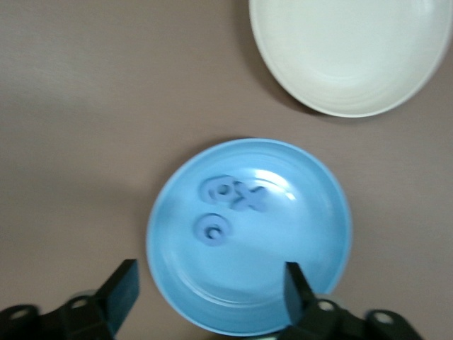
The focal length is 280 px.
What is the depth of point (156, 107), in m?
0.260
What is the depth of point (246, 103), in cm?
27.1
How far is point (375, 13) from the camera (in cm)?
27.1
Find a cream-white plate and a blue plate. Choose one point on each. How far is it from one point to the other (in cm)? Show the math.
Cream-white plate: pixel (353, 49), depth: about 27.3 cm
Blue plate: pixel (283, 240), depth: about 28.8 cm
Offset across the image: about 20.6 cm
Depth offset = 28.8 - 27.3 = 1.5 cm
Total distance = sqrt(offset across the image^2 + depth offset^2) = sqrt(20.6^2 + 1.5^2) = 20.7 cm
